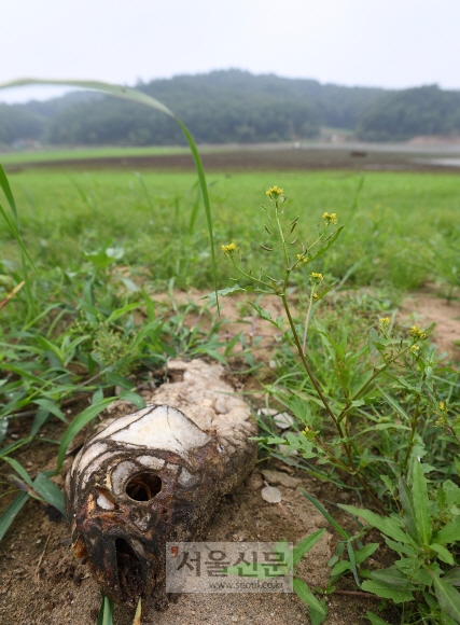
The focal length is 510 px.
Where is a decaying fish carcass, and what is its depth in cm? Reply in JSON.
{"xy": [156, 478], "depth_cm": 39.3}
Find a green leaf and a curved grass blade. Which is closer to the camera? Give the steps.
Green leaf: at (421, 503), depth ≈ 33.2 cm
Curved grass blade: at (50, 492), depth ≈ 42.9 cm
Compare the depths: 33.2 < 42.9
Closer to the camera: green leaf
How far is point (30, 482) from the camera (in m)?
0.440
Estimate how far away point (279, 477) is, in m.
0.458
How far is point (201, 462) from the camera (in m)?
0.395
